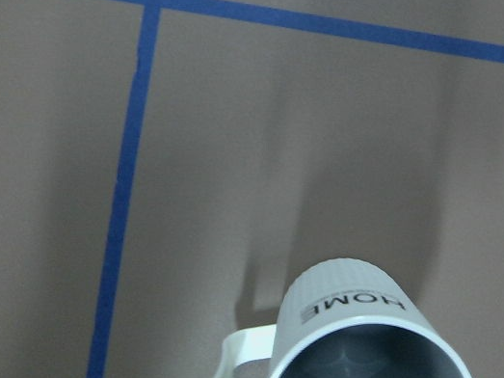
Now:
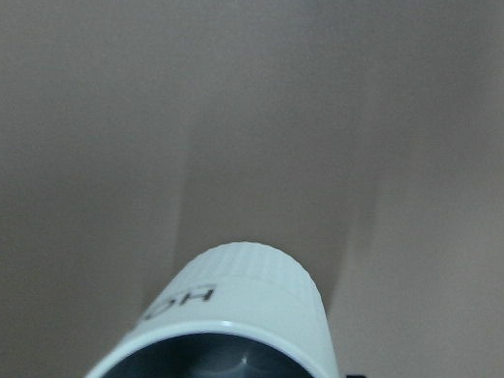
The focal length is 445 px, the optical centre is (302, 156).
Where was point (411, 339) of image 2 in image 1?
[493, 363]
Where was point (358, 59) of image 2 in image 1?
[455, 136]
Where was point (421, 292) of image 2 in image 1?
[502, 325]
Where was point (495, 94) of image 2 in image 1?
out of view
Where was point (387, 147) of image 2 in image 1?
[477, 206]
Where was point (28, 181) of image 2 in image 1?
[190, 229]
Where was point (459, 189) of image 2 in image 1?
out of view
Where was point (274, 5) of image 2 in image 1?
[389, 93]
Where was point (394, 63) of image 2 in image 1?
[484, 139]
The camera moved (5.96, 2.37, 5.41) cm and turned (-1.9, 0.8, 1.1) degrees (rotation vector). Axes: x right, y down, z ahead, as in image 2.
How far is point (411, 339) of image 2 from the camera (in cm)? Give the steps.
In image 1: (493, 363)
Lens distortion: small
Without the rotation = (493, 363) rotated by (1.9, -0.8, -1.1) degrees = (487, 341)
Parallax in x = 487 - 411 = 76 px
Pixels from centre = 487 - 302 = 185 px
Depth = (focal length × move right - pixels from centre × move ahead) / parallax = (445 × 5.96 - 185 × 5.41) / 76 = (2652.2 - 1000.85) / 76 = 1651.35 / 76 = 21.7 cm
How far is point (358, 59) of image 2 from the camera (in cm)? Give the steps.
In image 1: (455, 136)
Lens distortion: small
Without the rotation = (455, 136) rotated by (1.9, -0.8, -1.1) degrees = (448, 118)
Parallax in x = 448 - 358 = 90 px
Pixels from centre = 448 - 302 = 146 px
Depth = (focal length × move right - pixels from centre × move ahead) / parallax = (445 × 5.96 - 146 × 5.41) / 90 = (2652.2 - 789.86) / 90 = 1862.34 / 90 = 20.7 cm
